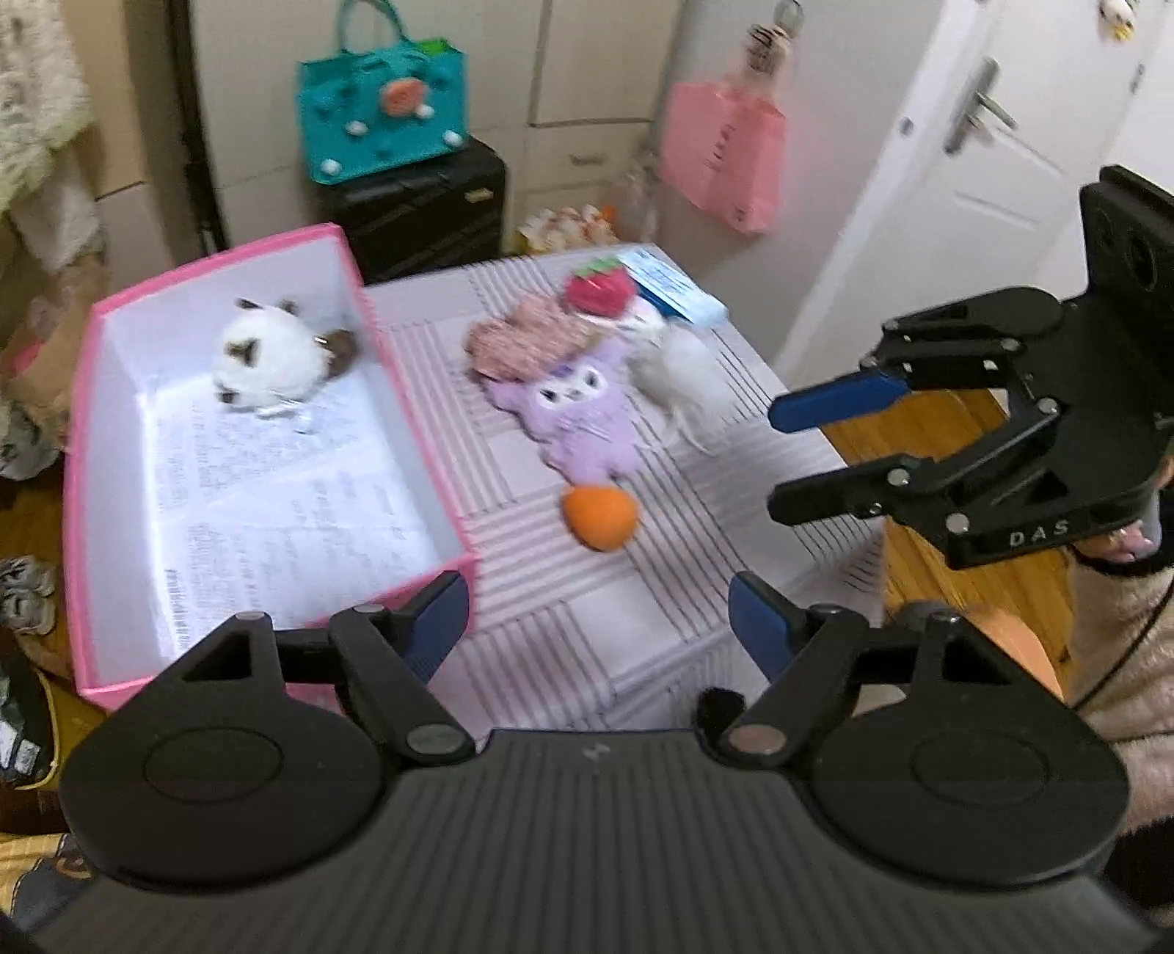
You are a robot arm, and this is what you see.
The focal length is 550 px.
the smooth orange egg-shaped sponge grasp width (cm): 4.5
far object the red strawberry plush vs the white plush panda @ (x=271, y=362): red strawberry plush
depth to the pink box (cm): 29.9
